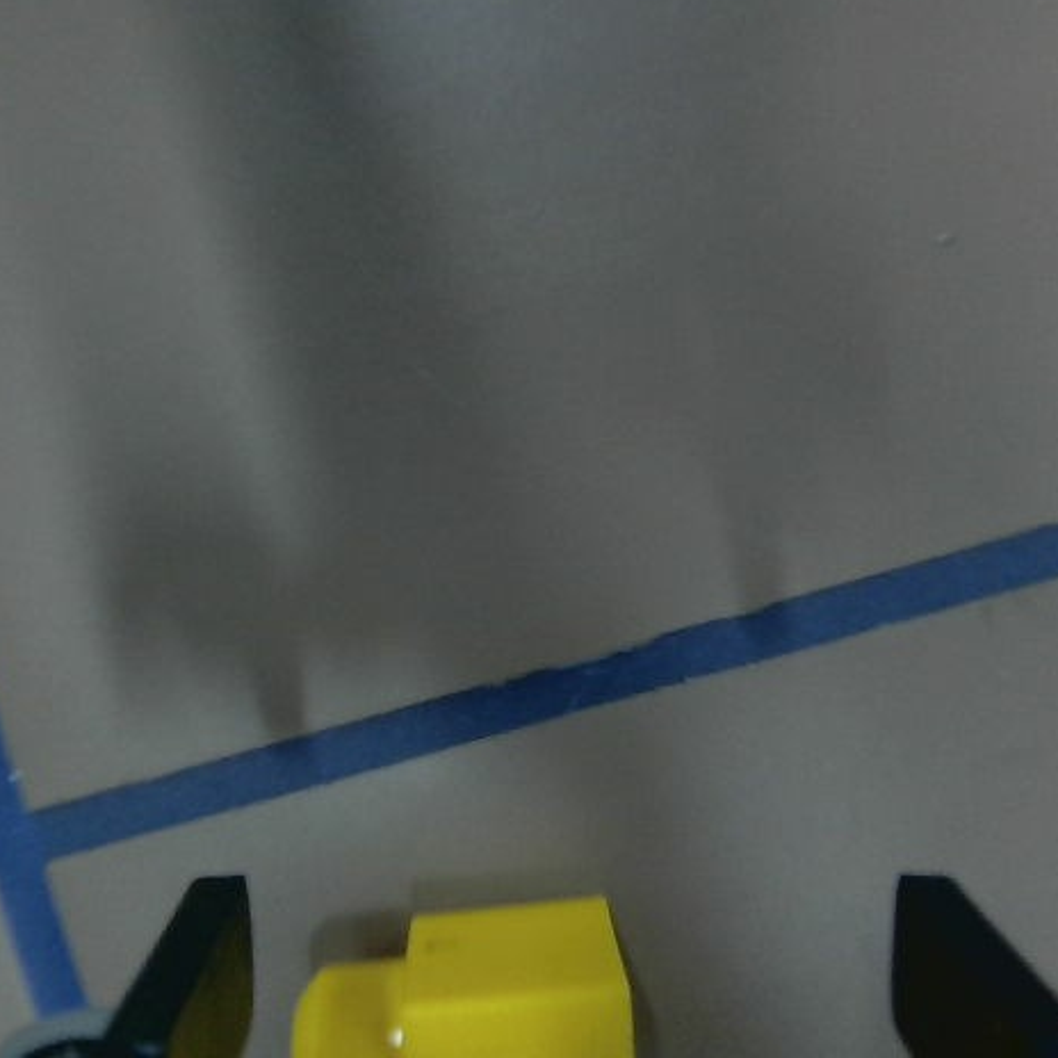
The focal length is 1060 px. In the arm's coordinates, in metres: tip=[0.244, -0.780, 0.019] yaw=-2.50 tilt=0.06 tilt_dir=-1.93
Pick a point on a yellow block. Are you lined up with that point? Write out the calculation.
Yellow block: pixel (507, 979)
Where the gripper would land: (562, 837)
Offset right in the picture ≈ -0.010 m
Offset up in the picture ≈ -0.019 m
Picture right, in the arm's axes = (cos(yaw), sin(yaw)) = (cos(-2.50), sin(-2.50)) = (-0.801, -0.598)
Picture up, in the arm's axes = (-sin(yaw), cos(yaw)) = (0.598, -0.801)
Move = offset right × picture right + offset up × picture up = -0.010 × (-0.801, -0.598) + (-0.019) × (0.598, -0.801) = (-0.003, 0.021) m
New position = tip + move = (0.244, -0.780) + (-0.003, 0.021) = (0.241, -0.759) m
Length of the move = √((-0.003)² + 0.021²) = 0.021 m
Lined up (within 0.02 m)? 0.021 ≥ 0.02, so no
